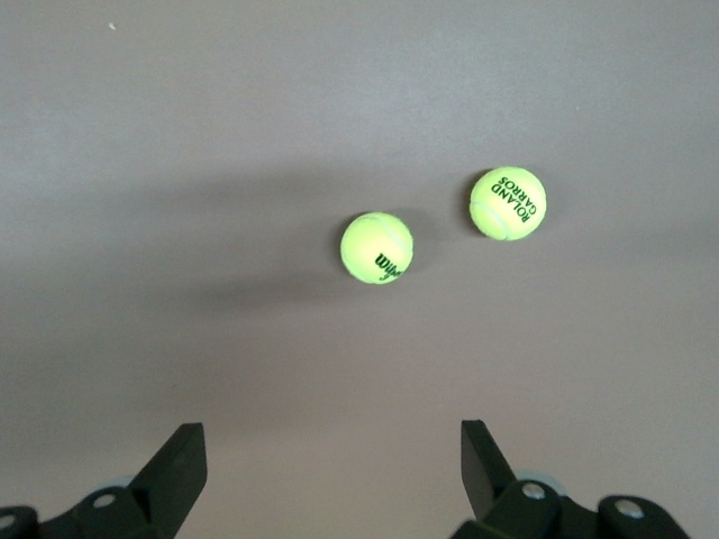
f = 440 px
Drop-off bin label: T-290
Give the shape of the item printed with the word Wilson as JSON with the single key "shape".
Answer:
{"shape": "sphere"}
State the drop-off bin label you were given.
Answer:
T-290
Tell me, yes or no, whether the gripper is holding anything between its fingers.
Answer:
No, the gripper is not holding anything.
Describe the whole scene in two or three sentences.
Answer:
Two yellow-green tennis balls rest on a plain greyish surface, casting soft shadows. The black fingers of a gripper reach in from the bottom left and bottom right corners.
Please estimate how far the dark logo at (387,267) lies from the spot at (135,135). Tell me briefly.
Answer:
27.0 cm or so.
